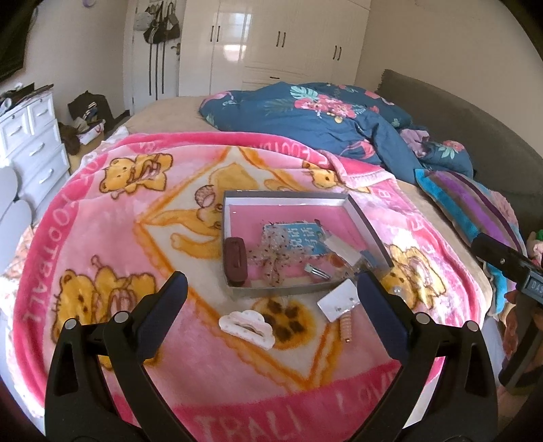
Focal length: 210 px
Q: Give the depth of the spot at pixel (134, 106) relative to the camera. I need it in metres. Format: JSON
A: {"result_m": 2.408}
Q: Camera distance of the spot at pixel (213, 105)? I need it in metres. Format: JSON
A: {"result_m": 0.823}
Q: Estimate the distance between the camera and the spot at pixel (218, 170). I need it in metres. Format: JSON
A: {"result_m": 0.548}
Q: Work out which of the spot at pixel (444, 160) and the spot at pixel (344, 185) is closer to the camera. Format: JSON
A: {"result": "spot at pixel (344, 185)"}
